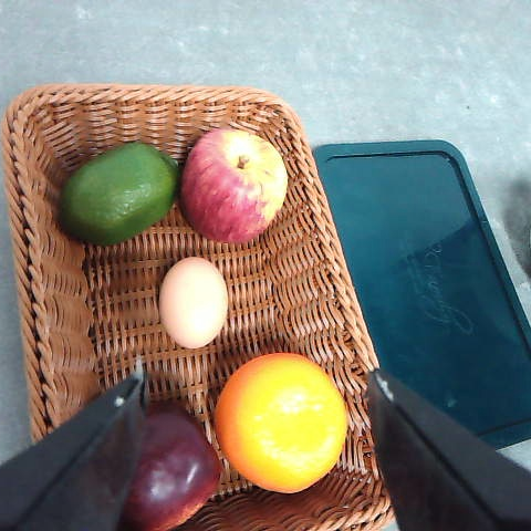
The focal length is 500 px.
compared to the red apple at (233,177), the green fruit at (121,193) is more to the left in this shot.
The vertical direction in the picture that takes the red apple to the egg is down.
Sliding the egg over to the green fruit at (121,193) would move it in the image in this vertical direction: up.
